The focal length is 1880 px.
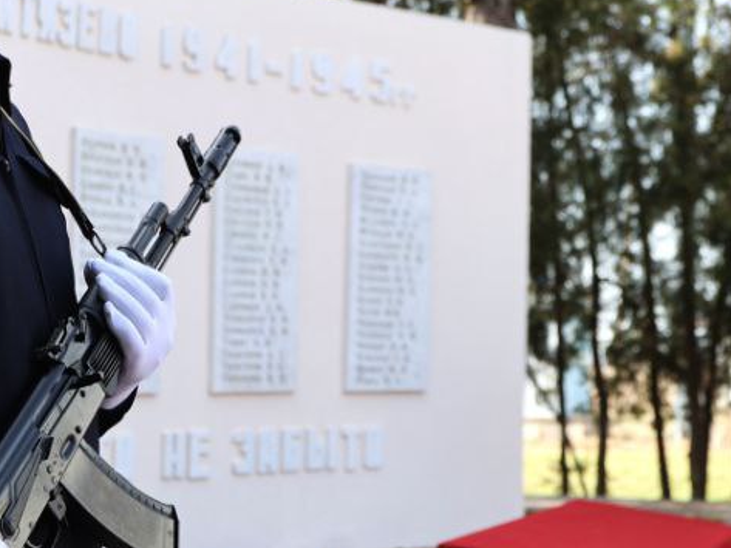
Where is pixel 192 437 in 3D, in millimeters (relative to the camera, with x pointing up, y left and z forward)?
(-797, 845, 9188)

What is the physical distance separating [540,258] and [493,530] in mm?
12793

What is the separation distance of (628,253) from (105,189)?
12.7m

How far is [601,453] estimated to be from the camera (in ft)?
68.1

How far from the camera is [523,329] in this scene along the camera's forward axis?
1129cm

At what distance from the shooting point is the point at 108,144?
8800 mm

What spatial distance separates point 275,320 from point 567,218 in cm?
1141

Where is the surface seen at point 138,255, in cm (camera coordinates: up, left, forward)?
(2, 27, 223)

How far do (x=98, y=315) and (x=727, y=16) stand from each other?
62.5 ft

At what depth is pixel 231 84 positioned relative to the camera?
9.60 meters

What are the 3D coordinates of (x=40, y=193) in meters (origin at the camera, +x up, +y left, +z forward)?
(0.09, 0.35, 2.04)

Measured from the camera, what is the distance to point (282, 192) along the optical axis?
971cm

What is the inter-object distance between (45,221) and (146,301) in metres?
0.14

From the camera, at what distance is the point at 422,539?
10.6 m

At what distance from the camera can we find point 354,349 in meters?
10.1

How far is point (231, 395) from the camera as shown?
9398 millimetres

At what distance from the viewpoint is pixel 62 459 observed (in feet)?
6.18

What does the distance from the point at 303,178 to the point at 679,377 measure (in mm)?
12080

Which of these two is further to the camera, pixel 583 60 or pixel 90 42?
pixel 583 60

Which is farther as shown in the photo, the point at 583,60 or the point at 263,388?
the point at 583,60
